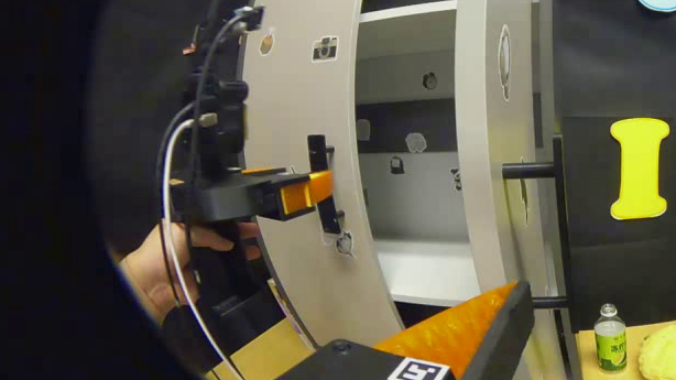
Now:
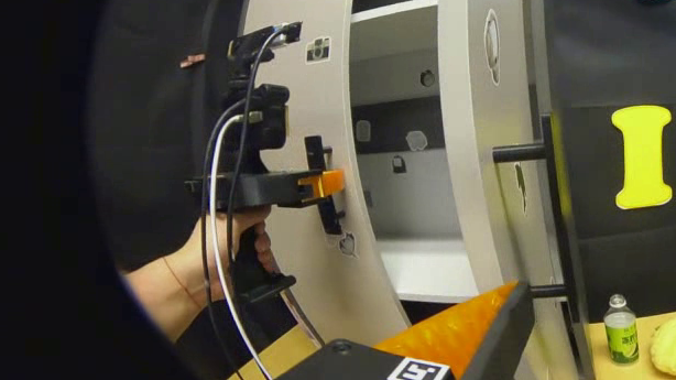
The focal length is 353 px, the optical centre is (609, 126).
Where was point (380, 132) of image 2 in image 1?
[379, 132]
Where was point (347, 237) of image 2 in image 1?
[344, 236]
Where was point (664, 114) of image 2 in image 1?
[662, 127]
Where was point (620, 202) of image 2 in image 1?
[615, 212]
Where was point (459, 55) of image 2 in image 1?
[475, 61]
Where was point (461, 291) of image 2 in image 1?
[456, 293]
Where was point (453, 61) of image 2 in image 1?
[469, 66]
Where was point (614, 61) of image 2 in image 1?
[616, 72]
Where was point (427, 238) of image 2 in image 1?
[423, 240]
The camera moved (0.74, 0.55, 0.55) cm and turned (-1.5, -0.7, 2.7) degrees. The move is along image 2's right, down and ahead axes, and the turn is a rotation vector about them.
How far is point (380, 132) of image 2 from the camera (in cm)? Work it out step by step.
In image 1: (379, 132)
Lens distortion: too large to triangulate
Estimated depth: about 62.2 cm
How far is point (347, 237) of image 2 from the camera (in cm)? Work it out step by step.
In image 1: (344, 236)
Lens distortion: too large to triangulate
Estimated depth: about 34.2 cm
